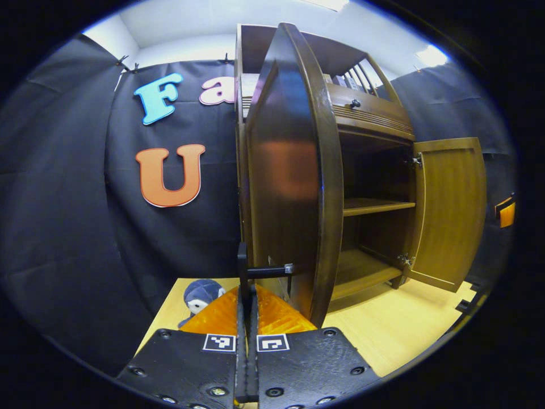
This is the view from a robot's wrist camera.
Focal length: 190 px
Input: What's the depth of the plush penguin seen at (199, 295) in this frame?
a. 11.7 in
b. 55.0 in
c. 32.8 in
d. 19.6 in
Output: a
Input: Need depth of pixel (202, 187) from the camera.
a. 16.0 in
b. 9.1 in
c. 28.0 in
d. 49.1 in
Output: c
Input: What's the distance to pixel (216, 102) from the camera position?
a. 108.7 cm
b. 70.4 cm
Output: b
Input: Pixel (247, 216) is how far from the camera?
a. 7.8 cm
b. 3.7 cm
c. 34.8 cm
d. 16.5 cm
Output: c
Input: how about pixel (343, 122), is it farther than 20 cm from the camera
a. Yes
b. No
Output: a
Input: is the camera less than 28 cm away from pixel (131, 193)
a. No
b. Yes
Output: a
